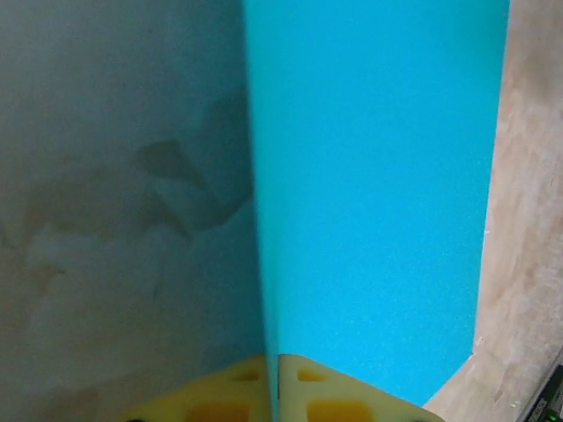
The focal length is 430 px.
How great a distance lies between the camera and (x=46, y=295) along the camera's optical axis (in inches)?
2.70

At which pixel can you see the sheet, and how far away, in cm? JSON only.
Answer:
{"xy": [380, 174], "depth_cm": 13.4}

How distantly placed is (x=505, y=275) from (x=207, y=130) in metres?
0.229

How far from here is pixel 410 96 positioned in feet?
0.451

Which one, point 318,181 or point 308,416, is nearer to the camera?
point 308,416

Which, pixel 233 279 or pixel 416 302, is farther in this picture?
pixel 416 302

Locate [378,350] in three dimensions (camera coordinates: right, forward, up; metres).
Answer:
(0.036, 0.156, -0.051)

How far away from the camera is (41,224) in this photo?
0.066m

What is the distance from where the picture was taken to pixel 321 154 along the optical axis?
0.366ft

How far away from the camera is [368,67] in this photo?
11.9cm

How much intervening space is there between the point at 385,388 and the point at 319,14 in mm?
138

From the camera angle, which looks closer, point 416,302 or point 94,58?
point 94,58

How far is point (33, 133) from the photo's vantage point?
0.063 meters

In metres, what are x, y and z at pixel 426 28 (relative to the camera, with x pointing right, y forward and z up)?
(0.046, 0.136, 0.058)

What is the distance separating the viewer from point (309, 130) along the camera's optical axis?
107mm

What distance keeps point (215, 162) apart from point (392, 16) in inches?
2.85

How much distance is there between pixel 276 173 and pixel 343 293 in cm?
5.1

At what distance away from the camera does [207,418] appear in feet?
0.237
